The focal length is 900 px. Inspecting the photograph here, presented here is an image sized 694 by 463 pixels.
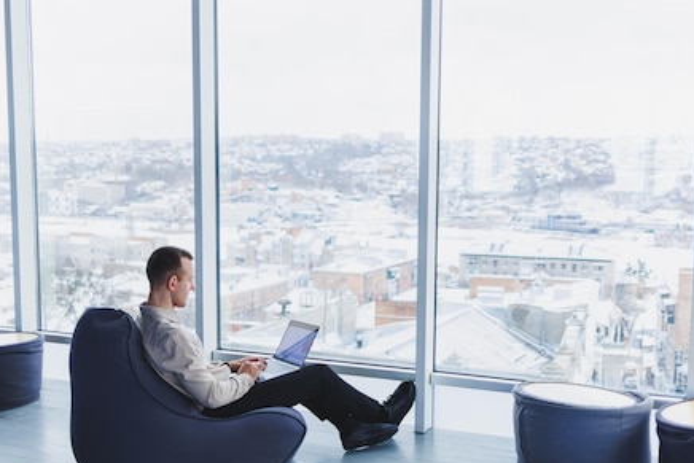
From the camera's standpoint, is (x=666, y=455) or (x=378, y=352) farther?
(x=378, y=352)

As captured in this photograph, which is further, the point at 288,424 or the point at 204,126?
the point at 204,126

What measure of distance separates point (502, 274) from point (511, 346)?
39 centimetres

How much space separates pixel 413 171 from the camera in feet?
16.3

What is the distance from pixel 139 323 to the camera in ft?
12.5

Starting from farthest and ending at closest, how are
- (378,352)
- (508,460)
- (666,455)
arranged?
(378,352) > (508,460) > (666,455)

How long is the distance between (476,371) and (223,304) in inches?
64.5

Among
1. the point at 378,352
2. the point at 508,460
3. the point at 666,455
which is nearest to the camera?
the point at 666,455

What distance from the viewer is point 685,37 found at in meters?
4.34

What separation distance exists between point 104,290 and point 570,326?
3.03 metres

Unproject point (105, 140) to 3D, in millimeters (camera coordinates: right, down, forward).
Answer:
(-1559, -586, 5813)

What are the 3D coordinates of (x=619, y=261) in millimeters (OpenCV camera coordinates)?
(1374, 153, 4547)

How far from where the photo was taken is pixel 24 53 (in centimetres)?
597

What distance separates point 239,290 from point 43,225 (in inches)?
61.4

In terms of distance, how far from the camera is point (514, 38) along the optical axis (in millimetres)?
4680

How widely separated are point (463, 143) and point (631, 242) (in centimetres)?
100

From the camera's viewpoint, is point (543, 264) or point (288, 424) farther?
point (543, 264)

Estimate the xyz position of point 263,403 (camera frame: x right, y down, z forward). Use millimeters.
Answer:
(-381, 784, 4067)

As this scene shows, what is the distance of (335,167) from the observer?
520 cm

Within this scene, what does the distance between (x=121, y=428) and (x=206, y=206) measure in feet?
6.40

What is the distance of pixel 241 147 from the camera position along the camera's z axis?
17.8 feet

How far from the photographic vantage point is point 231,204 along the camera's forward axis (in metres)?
5.50

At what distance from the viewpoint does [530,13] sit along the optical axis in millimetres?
4647
